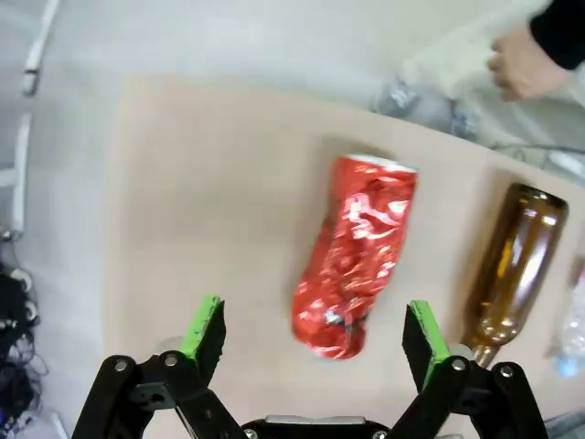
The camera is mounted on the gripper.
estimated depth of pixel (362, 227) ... 0.178 m
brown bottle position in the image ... (516, 265)
